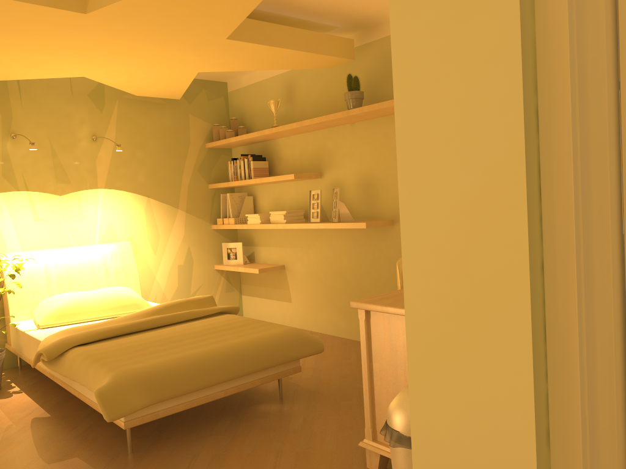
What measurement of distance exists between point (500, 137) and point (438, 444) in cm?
76

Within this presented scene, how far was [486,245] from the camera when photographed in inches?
47.5

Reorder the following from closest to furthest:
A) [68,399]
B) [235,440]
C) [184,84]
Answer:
[235,440] → [68,399] → [184,84]

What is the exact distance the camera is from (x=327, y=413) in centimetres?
292

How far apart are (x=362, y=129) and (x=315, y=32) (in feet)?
2.67

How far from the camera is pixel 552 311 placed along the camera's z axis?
1167mm

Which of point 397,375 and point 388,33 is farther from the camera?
point 388,33

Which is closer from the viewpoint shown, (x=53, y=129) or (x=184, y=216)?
(x=53, y=129)

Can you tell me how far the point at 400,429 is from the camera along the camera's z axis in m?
1.68

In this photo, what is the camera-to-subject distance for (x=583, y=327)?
1.15 m

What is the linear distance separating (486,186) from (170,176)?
4.26 m

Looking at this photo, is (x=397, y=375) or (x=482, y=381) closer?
(x=482, y=381)

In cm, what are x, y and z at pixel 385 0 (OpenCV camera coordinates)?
(46, -150, 348)

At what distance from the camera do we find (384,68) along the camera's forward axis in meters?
3.94

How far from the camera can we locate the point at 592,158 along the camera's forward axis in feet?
3.81

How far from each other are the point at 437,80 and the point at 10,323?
385 cm

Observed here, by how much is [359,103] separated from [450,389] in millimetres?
2904

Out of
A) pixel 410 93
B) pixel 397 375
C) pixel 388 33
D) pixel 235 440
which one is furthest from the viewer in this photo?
pixel 388 33

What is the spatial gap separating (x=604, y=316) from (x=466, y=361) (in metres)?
0.31

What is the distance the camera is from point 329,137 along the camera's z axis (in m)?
4.43

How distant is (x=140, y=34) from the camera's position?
3.09m

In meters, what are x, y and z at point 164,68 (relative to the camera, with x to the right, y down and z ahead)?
(-1.05, -1.18, 3.84)

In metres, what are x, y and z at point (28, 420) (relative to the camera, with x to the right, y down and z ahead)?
(-1.62, 1.06, 3.09)
